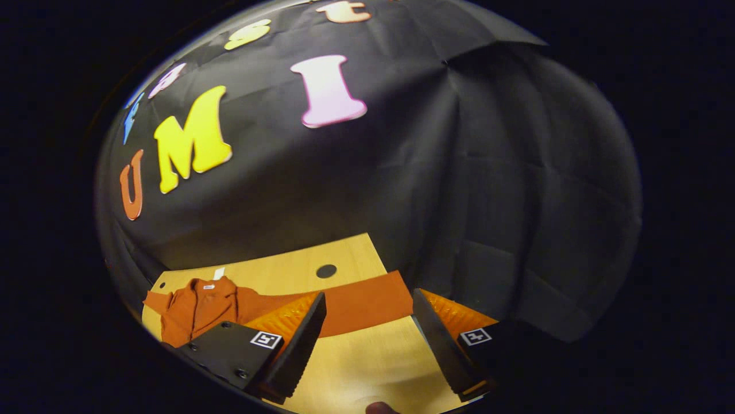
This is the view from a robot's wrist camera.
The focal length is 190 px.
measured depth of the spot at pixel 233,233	459 mm
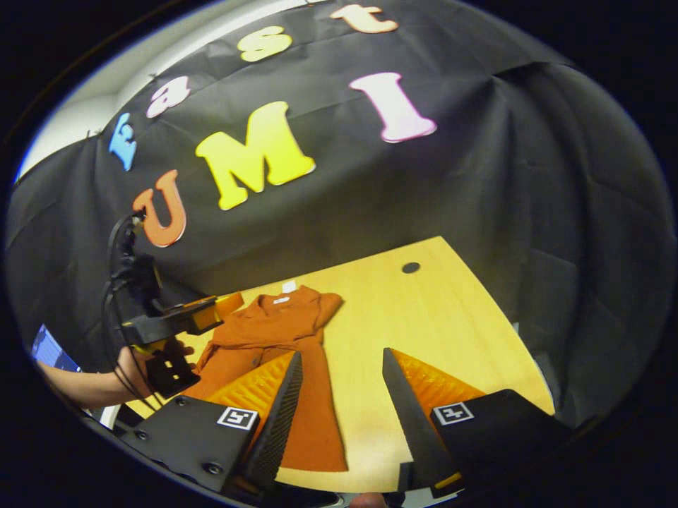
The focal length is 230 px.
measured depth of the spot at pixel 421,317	433 mm
